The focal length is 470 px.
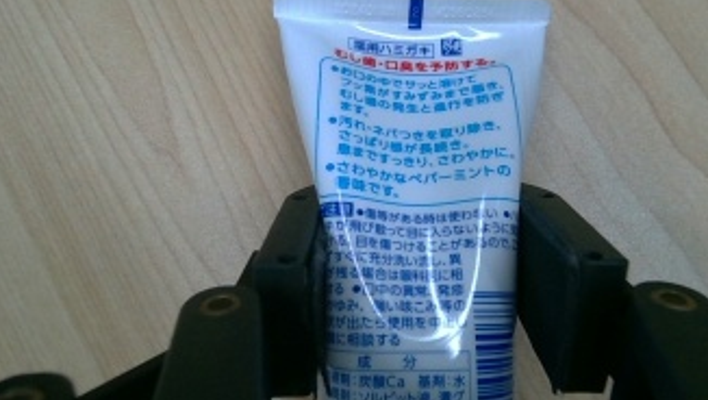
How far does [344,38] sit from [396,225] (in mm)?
37

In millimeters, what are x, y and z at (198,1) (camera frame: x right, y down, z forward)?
(-39, -50, 120)

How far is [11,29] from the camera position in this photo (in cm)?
12.2

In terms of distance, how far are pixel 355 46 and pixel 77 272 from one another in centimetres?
8.6

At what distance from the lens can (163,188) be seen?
117 mm

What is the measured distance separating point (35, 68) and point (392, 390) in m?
0.116

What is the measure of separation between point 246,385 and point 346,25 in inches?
2.59

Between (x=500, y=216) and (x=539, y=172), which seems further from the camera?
(x=539, y=172)

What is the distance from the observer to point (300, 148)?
11.6 cm

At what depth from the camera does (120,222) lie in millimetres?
117

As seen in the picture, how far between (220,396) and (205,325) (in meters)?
0.013

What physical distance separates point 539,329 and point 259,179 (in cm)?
7.1

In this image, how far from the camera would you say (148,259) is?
0.381 feet

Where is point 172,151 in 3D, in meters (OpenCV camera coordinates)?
(-0.044, -0.012, 0.118)

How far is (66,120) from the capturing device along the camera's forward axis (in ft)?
0.393

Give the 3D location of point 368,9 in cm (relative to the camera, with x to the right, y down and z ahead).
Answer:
(0.3, -3.7, 9.0)

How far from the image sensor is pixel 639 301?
63 millimetres

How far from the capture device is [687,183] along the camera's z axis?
11.0 centimetres

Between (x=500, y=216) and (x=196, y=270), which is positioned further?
(x=196, y=270)

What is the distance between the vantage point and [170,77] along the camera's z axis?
119 millimetres
